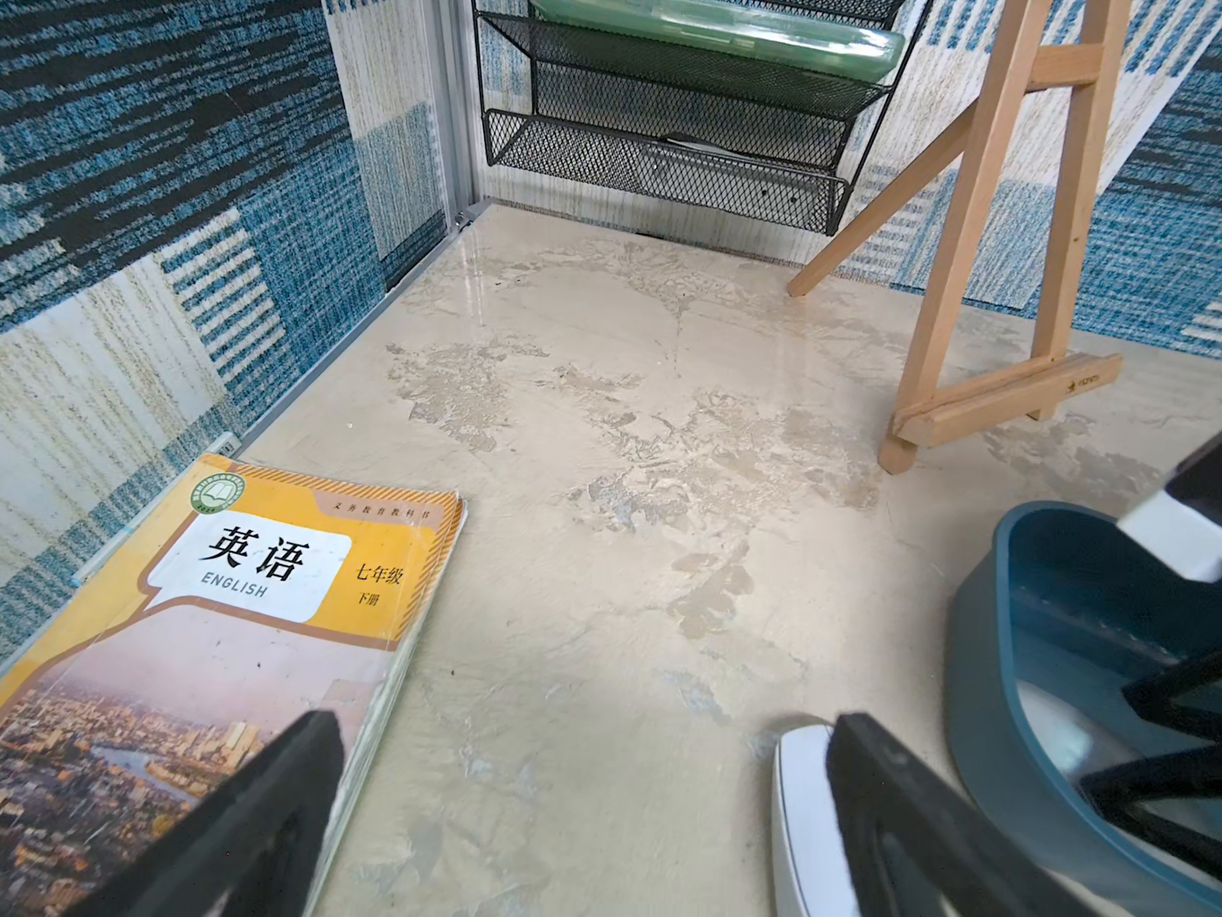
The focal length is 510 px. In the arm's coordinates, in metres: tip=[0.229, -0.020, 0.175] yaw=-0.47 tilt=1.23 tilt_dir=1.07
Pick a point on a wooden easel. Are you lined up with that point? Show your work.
Wooden easel: pixel (932, 418)
Spot straight below the gripper: (559, 862)
Gap right in the picture ≈ 0.220 m
Gap up in the picture ≈ 0.199 m
Picture right, in the arm's axes = (cos(yaw), sin(yaw)) = (cos(-0.47), sin(-0.47)) = (0.892, -0.453)
Picture up, in the arm's axes = (-sin(yaw), cos(yaw)) = (0.453, 0.892)
Move = gap right × picture right + gap up × picture up = 0.220 × (0.892, -0.453) + 0.199 × (0.453, 0.892) = (0.286, 0.078) m
Target = tip + move = (0.229, -0.020) + (0.286, 0.078) = (0.515, 0.058) m
Length of the move = √(0.286² + 0.078²) = 0.296 m
Lined up (within 0.02 m)? 0.296 ≥ 0.02, so no
